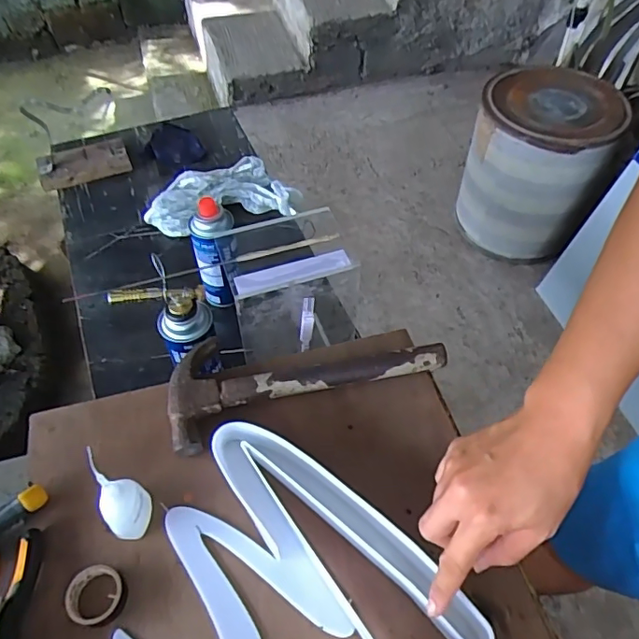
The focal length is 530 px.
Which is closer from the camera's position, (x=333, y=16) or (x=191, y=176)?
(x=191, y=176)

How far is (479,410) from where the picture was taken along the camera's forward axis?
4.498 feet

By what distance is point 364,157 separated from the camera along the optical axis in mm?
2014

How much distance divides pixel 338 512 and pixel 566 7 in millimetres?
2486

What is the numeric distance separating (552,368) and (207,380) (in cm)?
32.8

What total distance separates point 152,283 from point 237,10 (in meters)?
2.363

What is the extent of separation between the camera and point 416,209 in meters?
1.871

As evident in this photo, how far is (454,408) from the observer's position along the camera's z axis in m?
1.393

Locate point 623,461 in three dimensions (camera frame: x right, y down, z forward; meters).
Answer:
(0.338, 0.159, 0.586)

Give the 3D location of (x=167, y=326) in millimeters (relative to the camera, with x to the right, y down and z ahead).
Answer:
(-188, 9, 651)

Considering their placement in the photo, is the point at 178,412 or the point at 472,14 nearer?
the point at 178,412

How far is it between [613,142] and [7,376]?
5.469ft

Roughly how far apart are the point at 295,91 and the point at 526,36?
3.632 ft

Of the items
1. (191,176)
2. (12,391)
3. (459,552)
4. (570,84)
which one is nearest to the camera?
(459,552)

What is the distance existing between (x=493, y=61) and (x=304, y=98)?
0.937 meters

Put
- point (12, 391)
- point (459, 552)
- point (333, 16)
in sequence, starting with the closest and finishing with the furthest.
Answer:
1. point (459, 552)
2. point (12, 391)
3. point (333, 16)

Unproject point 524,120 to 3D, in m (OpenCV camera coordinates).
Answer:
(0.572, -0.553, 1.468)

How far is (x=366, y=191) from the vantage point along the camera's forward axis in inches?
74.82

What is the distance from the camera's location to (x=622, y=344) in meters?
0.371

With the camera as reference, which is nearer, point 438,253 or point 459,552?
point 459,552

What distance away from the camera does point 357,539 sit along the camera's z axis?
1.543ft

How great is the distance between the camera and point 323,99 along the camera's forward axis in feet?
7.483

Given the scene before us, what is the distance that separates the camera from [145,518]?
1.564 ft
